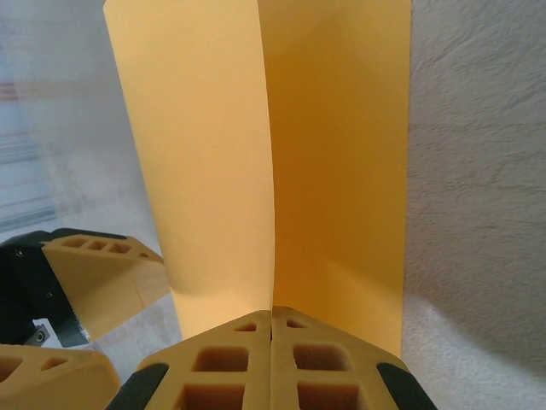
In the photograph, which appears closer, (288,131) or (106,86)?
(288,131)

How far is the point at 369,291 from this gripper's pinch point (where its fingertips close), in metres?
0.03

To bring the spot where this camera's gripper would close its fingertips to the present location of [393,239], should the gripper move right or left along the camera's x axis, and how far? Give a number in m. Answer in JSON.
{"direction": "right", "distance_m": 0.033}

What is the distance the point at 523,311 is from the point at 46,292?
19.7 cm

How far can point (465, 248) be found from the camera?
0.257 ft

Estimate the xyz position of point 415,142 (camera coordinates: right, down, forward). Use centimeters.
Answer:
(3.5, -1.5, 8.0)

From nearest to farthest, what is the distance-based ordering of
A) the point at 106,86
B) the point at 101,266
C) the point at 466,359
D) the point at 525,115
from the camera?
1. the point at 525,115
2. the point at 466,359
3. the point at 101,266
4. the point at 106,86

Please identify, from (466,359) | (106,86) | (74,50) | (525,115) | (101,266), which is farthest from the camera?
(74,50)

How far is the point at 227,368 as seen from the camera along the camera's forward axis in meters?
0.07

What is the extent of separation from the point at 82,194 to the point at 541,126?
0.41 m

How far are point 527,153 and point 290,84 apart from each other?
61 millimetres

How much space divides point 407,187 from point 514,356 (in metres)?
0.04

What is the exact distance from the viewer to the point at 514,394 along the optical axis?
0.08 m

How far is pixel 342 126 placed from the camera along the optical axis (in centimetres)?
9.2

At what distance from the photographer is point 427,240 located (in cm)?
8.4

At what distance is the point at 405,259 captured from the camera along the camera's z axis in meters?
0.09

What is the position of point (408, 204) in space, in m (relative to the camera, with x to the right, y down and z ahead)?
(0.035, 0.000, 0.086)

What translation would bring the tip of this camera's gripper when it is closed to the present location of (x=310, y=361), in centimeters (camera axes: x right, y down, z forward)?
(0.8, 0.1, -2.1)

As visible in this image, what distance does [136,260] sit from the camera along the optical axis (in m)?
0.17

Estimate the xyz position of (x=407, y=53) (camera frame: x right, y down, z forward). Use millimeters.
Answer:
(31, -34, 76)

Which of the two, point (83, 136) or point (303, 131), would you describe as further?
point (83, 136)

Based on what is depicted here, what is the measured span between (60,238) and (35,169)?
52.5 cm

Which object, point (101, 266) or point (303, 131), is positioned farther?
point (101, 266)

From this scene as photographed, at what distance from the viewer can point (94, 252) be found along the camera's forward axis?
0.548 feet

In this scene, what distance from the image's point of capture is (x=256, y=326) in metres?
0.08

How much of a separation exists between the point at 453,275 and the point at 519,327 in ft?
0.05

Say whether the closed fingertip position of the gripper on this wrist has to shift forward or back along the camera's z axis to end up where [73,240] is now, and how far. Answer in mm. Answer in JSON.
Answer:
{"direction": "forward", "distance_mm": 84}
